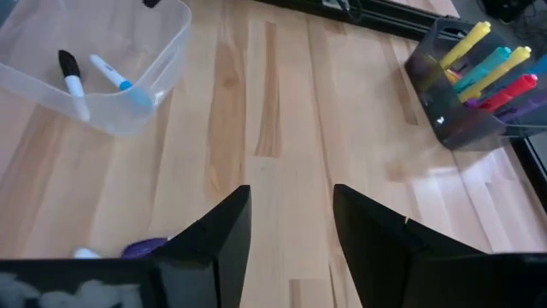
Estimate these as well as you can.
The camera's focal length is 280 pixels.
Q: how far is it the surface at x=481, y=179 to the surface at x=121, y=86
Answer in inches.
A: Close to 19.2 in.
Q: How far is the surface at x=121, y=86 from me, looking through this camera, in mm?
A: Roughly 292 mm.
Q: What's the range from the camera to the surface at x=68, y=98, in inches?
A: Roughly 9.3 in from the viewpoint.
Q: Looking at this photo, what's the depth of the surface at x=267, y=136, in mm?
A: That's 332 mm.
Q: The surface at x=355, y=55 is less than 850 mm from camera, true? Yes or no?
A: yes
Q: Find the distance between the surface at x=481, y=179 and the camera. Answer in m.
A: It's roughly 0.400 m from the lens.
